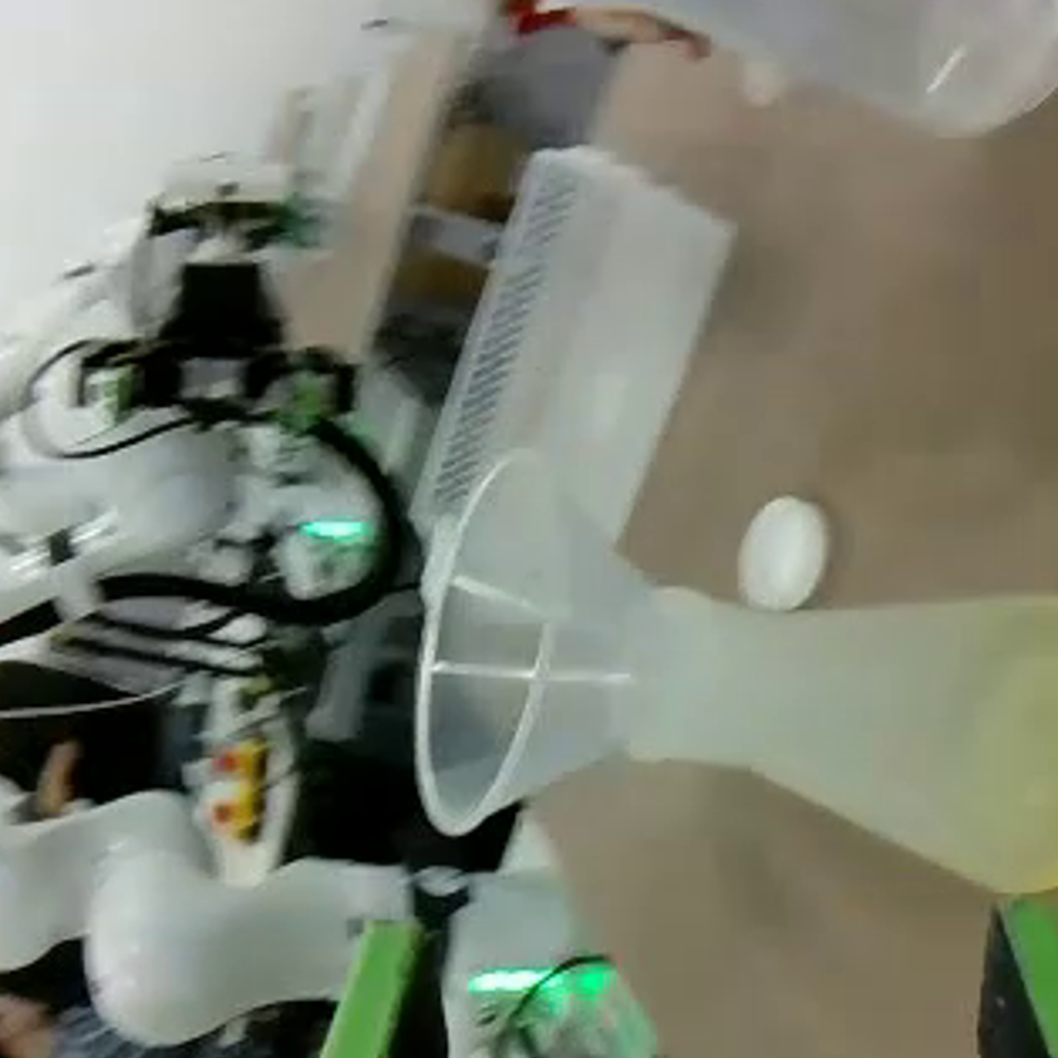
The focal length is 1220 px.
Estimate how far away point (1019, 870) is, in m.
0.379
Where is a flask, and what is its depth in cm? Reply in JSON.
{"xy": [827, 719], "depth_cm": 33.2}
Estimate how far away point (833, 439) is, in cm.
57.5
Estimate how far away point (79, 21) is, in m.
3.475
